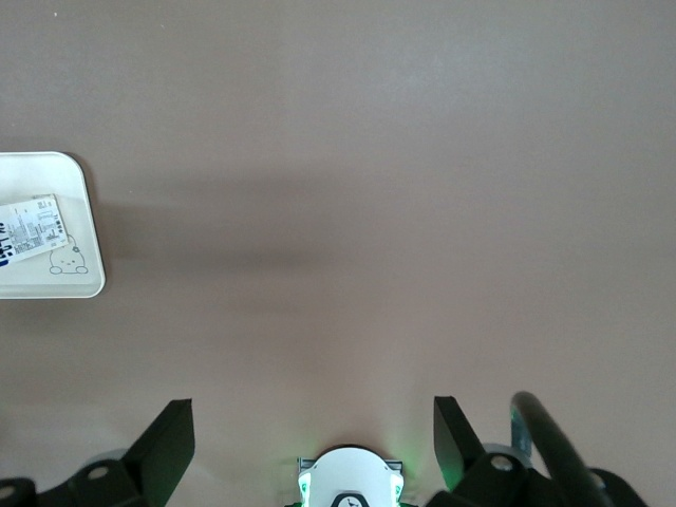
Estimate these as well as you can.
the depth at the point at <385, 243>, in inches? The depth is 23.3 inches.
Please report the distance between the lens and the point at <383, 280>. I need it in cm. It's roughly 61.2 centimetres from the lens.
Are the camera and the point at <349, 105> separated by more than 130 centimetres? Nope
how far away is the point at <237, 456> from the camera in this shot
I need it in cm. Close to 73.5 centimetres.
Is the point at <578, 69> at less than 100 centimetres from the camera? Yep
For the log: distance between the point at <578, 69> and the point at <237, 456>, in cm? About 80.4 centimetres apart.
